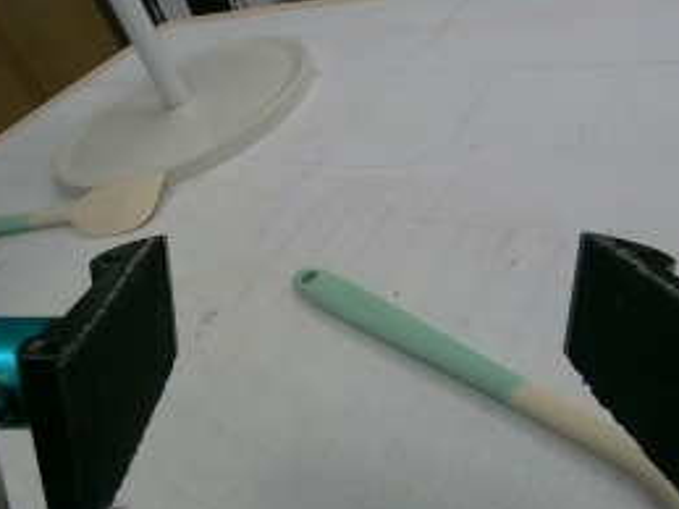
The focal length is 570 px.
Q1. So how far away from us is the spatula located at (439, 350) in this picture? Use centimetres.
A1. ~18.9 cm

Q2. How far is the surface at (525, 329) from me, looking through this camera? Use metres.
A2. ~0.192 m

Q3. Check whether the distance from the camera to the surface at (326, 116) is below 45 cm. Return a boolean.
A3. true

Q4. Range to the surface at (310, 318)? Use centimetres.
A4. ~22.7 cm

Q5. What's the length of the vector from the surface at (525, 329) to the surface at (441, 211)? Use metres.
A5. ~0.075 m

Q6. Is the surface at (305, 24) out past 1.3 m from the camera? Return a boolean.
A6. false

